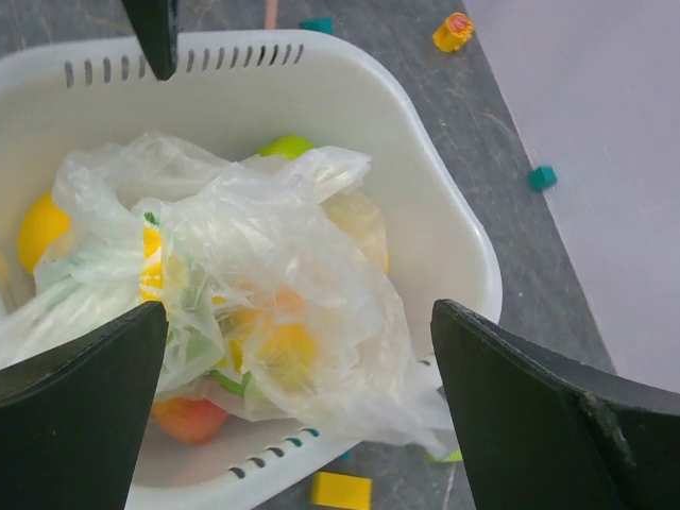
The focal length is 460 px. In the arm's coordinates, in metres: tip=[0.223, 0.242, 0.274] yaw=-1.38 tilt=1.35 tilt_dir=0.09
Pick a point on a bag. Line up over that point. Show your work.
Bag: at (269, 255)
Spot straight below the gripper: (203, 380)
Offset right in the image: about 0.003 m
Offset up in the image: about 0.036 m
Image right, in the arm's axes = (cos(yaw), sin(yaw)) = (cos(-1.38), sin(-1.38)) = (0.190, -0.982)
Image up, in the arm's axes = (-sin(yaw), cos(yaw)) = (0.982, 0.190)
Move = offset right * image right + offset up * image up = 0.003 * (0.190, -0.982) + 0.036 * (0.982, 0.190) = (0.036, 0.004) m
Goal = tip + move = (0.223, 0.242) + (0.036, 0.004) = (0.259, 0.246) m
Length of the move = sqrt(0.036^2 + 0.004^2) = 0.036 m
Lined up before the move (within 0.02 m)? 0.036 >= 0.02, so no
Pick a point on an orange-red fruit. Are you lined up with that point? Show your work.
Orange-red fruit: at (189, 418)
Spot straight below the gripper: (203, 380)
Offset right in the image: about 0.006 m, ignoring height (the point only appears left of the landing spot because of the viewpoint)
Offset up in the image: about -0.015 m
Image right, in the arm's axes = (cos(yaw), sin(yaw)) = (cos(-1.38), sin(-1.38)) = (0.190, -0.982)
Image up, in the arm's axes = (-sin(yaw), cos(yaw)) = (0.982, 0.190)
Move = offset right * image right + offset up * image up = 0.006 * (0.190, -0.982) + (-0.015) * (0.982, 0.190) = (-0.014, -0.009) m
Goal = tip + move = (0.223, 0.242) + (-0.014, -0.009) = (0.209, 0.233) m
Length of the move = sqrt((-0.014)^2 + (-0.009)^2) = 0.017 m
Lined up (within 0.02 m)? 0.017 < 0.02, so yes
